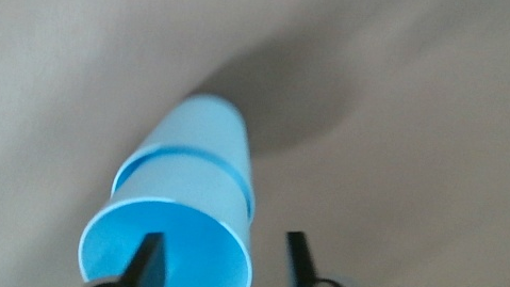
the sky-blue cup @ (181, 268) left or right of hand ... Left.
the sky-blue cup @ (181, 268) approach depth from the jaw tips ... 2.0 cm.
